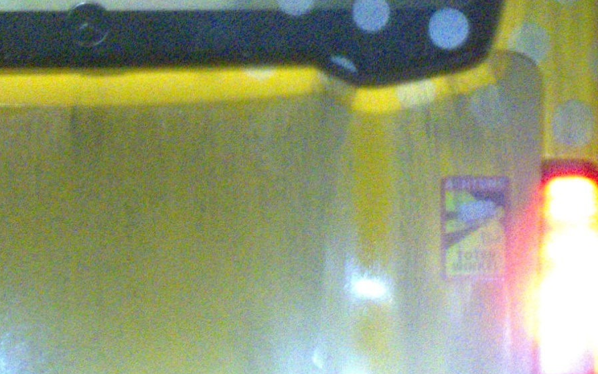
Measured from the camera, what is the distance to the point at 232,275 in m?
5.36

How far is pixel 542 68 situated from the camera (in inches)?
213

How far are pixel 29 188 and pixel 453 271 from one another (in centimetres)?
101

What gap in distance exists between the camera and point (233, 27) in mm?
5390

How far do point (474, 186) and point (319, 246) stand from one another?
0.39 meters

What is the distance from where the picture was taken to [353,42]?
17.7 feet

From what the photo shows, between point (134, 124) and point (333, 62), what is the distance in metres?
0.49

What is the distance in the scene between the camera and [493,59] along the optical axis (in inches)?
212

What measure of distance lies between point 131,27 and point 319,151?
0.53 m

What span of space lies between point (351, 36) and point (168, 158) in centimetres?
52

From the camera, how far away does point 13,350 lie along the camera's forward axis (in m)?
5.34

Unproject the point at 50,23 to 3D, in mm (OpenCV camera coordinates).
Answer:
(-581, -380, 5358)

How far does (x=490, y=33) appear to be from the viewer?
540cm

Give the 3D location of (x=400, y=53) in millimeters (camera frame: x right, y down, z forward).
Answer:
(240, -313, 5436)

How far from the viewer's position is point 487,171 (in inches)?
213

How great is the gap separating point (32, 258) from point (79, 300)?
0.48ft

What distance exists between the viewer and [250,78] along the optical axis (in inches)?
212

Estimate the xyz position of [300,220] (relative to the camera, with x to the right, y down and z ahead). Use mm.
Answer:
(3, 79, 5404)
